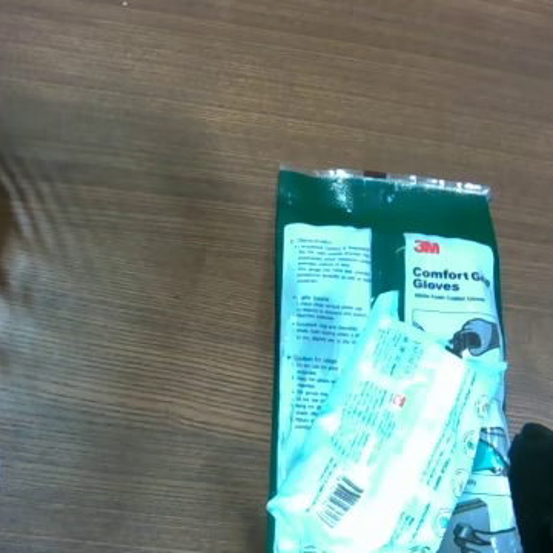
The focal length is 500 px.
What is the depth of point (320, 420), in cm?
24.6
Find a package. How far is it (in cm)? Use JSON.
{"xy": [372, 486], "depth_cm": 22.4}
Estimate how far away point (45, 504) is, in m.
0.242
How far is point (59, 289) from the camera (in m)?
0.277
